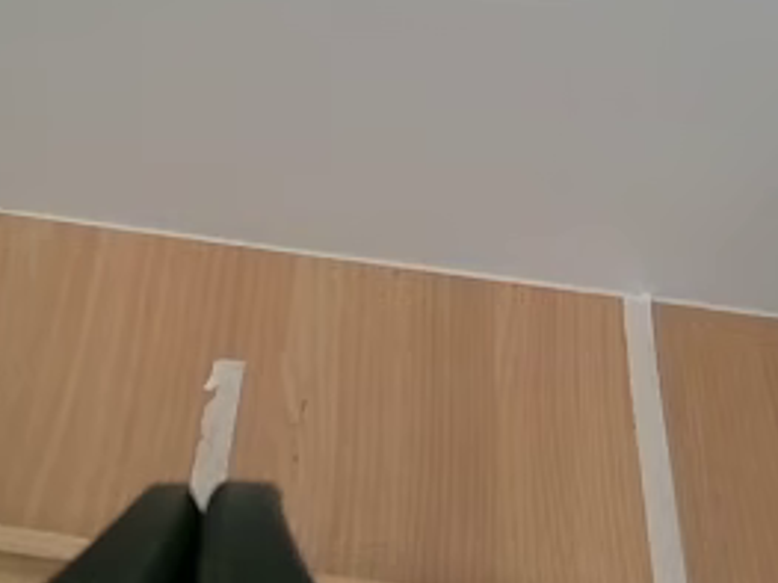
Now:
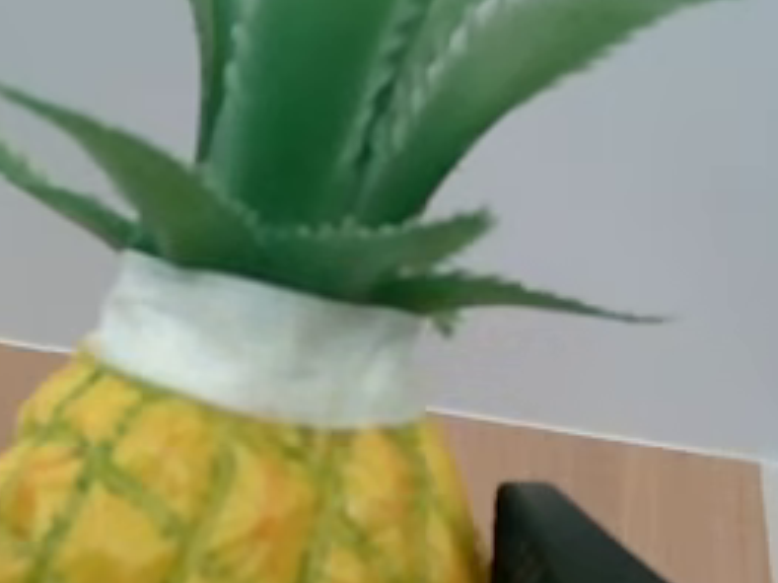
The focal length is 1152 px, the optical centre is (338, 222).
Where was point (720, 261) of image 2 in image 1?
[583, 95]
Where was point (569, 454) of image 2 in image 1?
[446, 292]
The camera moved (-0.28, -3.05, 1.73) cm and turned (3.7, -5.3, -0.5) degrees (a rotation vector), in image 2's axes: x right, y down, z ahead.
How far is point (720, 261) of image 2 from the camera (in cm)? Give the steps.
In image 1: (583, 95)
Lens distortion: small
Without the rotation = (583, 95) rotated by (-3.7, 5.3, 0.5) degrees = (696, 170)
Parallax in y = 170 - 261 = -91 px
Pixels from centre = 170 - 222 = -52 px
Depth = (focal length * move down - pixels from centre * move ahead) / parallax = (1152 * (-3.05) - (-52) * 1.73) / (-91) = (-3513.6 - (-89.96)) / (-91) = -3423.64 / (-91) = 37.6 cm
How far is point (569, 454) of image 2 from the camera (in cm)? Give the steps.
In image 1: (446, 292)
Lens distortion: small
Without the rotation = (446, 292) rotated by (-3.7, 5.3, 0.5) degrees = (555, 370)
Parallax in y = 370 - 454 = -84 px
Pixels from centre = 370 - 222 = 148 px
Depth = (focal length * move down - pixels from centre * move ahead) / parallax = (1152 * (-3.05) - 148 * 1.73) / (-84) = (-3513.6 - 256.04) / (-84) = -3769.64 / (-84) = 44.9 cm
